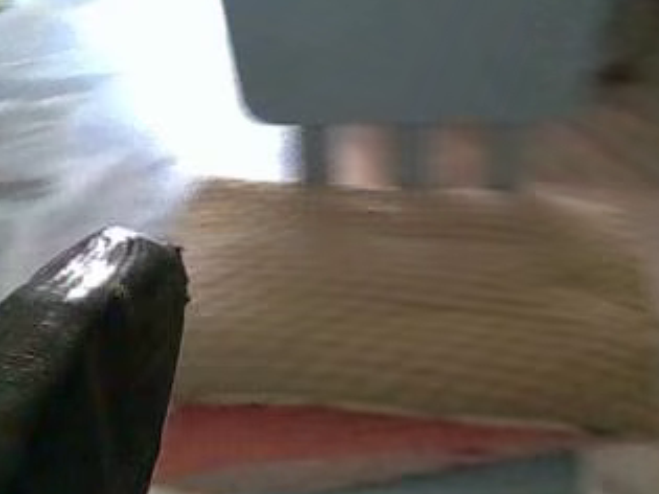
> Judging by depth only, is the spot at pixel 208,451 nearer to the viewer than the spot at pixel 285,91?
Yes.
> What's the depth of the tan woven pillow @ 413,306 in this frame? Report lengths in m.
0.681 m.
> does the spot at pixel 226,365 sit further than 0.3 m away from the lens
Yes.
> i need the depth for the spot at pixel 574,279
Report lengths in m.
0.713 m.
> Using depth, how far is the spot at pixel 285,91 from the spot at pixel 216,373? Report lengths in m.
0.289 m.
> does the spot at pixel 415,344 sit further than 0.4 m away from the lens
Yes.
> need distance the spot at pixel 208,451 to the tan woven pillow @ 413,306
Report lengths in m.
0.189 m.
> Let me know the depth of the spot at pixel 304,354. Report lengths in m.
0.648 m.
